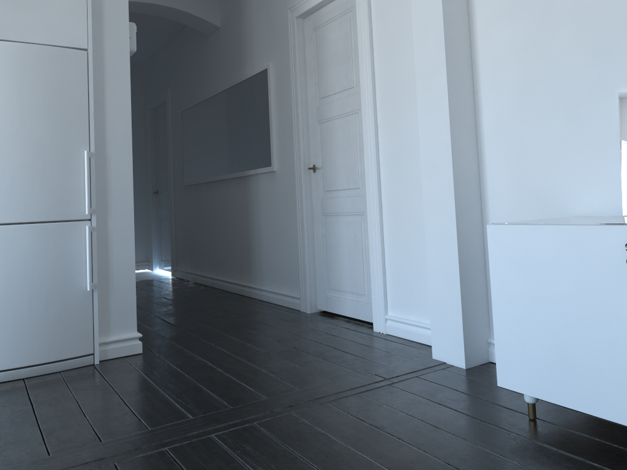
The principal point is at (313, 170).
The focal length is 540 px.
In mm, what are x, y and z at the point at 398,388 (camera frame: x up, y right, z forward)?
(-980, 383, 2420)

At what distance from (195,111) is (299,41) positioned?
2.32m

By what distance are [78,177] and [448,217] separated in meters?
2.06

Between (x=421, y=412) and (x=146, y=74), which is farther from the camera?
(x=146, y=74)

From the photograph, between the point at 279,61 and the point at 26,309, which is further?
the point at 279,61

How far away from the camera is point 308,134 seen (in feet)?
14.2

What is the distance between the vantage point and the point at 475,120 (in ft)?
9.28

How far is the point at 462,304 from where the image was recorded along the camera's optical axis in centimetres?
267

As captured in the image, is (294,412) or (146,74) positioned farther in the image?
(146,74)

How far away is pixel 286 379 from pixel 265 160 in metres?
2.46

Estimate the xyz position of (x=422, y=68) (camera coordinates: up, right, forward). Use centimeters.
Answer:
(55, 58, 288)

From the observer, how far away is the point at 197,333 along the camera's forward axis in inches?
146

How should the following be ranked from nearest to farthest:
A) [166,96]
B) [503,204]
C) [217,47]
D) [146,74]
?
[503,204]
[217,47]
[166,96]
[146,74]

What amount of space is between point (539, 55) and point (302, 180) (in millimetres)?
2163

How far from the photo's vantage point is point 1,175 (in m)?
2.86

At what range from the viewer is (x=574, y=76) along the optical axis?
2372mm

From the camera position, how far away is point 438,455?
1.77 meters

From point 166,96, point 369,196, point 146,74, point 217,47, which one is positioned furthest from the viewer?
point 146,74

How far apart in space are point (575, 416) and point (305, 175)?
2.63 m

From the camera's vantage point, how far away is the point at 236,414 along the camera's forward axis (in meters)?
2.19

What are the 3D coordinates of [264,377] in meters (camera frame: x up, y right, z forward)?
(-1.02, -0.24, 2.66)

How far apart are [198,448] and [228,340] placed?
156 centimetres

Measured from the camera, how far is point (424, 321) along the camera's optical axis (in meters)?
3.16
